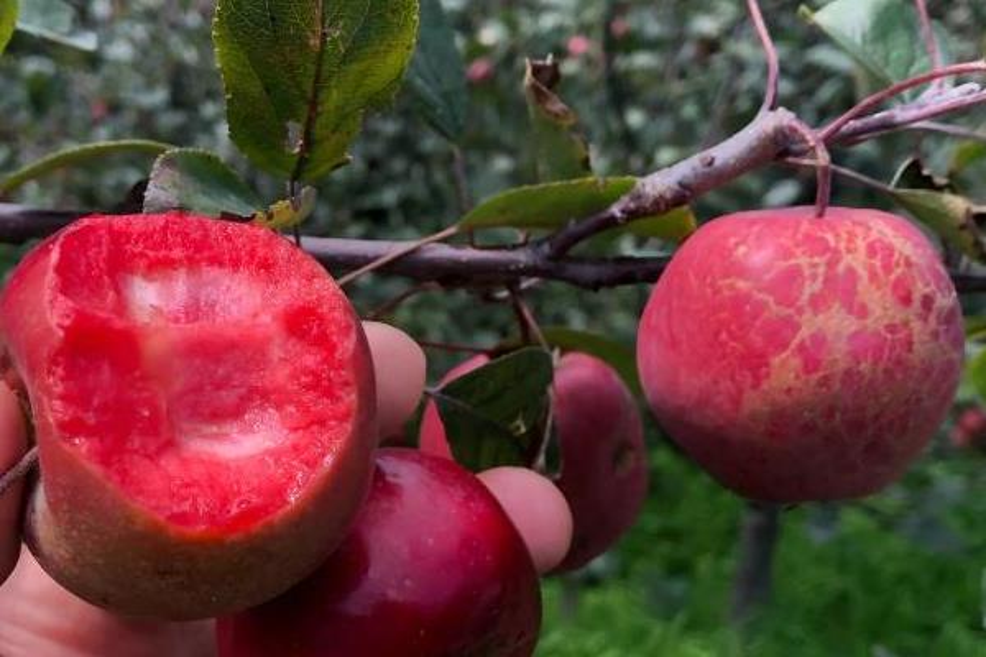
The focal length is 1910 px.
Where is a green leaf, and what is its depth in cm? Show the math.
Location: (572, 207)
Edge pixels: (465, 215), (694, 215)
Size in pixels = 694 - 465 = 229 px
Actual size ≈ 4.6 cm
Distance from the camera = focal length · actual size / size in pixels = 1910 · 4.6 / 229 = 38.4 cm
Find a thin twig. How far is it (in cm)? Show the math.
Location: (396, 255)
Edge pixels: (339, 283), (457, 227)
Size in pixels = √((457 - 339)² + (283 - 227)²) = 131 px
Actual size ≈ 2.7 cm
Distance from the camera = focal length · actual size / size in pixels = 1910 · 2.7 / 131 = 39.4 cm
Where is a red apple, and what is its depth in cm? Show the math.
Location: (802, 352)
Edge pixels: (641, 372), (960, 332)
Size in pixels = √((960 - 641)² + (372 - 332)²) = 321 px
Actual size ≈ 6.2 cm
Distance from the camera = focal length · actual size / size in pixels = 1910 · 6.2 / 321 = 36.9 cm
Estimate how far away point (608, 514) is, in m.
0.446
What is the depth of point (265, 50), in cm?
33.4
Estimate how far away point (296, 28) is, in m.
0.330
